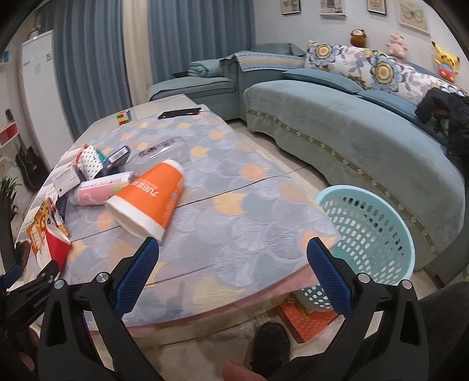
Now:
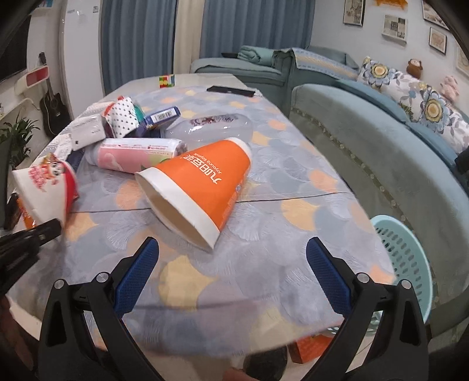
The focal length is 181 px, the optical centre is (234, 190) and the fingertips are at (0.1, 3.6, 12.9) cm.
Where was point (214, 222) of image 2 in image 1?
[158, 223]
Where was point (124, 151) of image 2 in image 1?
[95, 189]
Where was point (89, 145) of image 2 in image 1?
[70, 190]
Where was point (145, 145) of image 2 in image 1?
[108, 181]
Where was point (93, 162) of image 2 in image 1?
[76, 202]
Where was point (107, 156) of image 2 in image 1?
[85, 195]
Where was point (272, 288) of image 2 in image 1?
[207, 262]
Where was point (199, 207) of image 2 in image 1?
[146, 215]
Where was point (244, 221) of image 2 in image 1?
[184, 219]
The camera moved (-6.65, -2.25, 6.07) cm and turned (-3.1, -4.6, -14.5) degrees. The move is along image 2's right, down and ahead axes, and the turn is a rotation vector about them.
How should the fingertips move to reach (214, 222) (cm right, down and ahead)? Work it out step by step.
Match in image 1: (158, 223)
Lens distortion: too large to triangulate
Estimated depth ≈ 15.5 cm
Right of the camera = (x − centre x) × depth ÷ focal length = (214 − 234) × 15.5 ÷ 181 = -1.7 cm
Down from the camera = (y − centre y) × depth ÷ focal length = (222 − 190) × 15.5 ÷ 181 = 2.7 cm
From the fingertips = (right, down, depth) − fingertips = (-1.7, 2.7, 15.5) − (0.1, 3.6, 12.9) = (-1.8, -0.9, 2.6) cm
Would closing now pinch that exact spot? no
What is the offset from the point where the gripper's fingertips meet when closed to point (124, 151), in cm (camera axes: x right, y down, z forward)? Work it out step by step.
Match in image 1: (95, 189)
Lens distortion: too large to triangulate
Estimated depth ≈ 19.5 cm
Right of the camera ≈ -14.0 cm
Down from the camera ≈ -5.1 cm
From the fingertips = (right, down, depth) − fingertips = (-14.0, -5.1, 19.5) − (0.1, 3.6, 12.9) = (-14.1, -8.7, 6.6) cm
Would closing now pinch that exact spot? no
